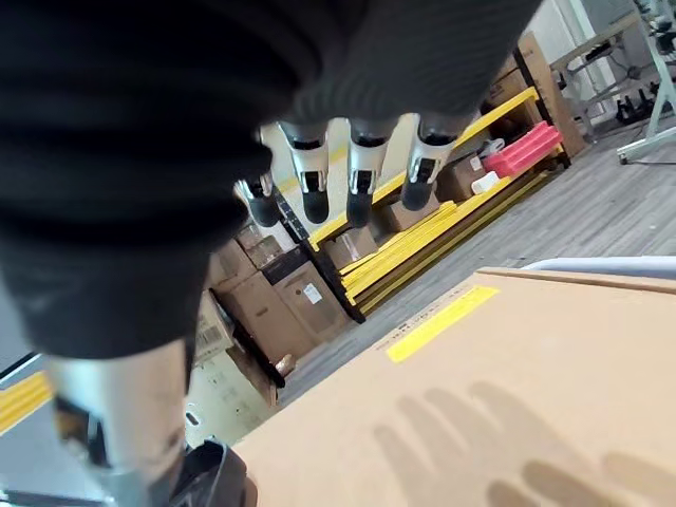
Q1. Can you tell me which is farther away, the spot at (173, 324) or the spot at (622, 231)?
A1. The more distant is the spot at (622, 231).

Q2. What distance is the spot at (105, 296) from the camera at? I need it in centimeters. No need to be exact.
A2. Maybe 7 cm.

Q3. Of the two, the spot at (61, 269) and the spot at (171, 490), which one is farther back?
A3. The spot at (171, 490) is more distant.

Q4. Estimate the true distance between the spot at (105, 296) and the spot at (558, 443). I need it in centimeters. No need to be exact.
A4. Roughly 21 cm in a straight line.

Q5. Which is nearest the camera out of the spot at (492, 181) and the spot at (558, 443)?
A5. Should be the spot at (558, 443).

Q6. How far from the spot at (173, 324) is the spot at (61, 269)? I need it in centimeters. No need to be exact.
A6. About 3 cm, straight-line.

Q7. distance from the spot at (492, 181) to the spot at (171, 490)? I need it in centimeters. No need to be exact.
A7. ~232 cm

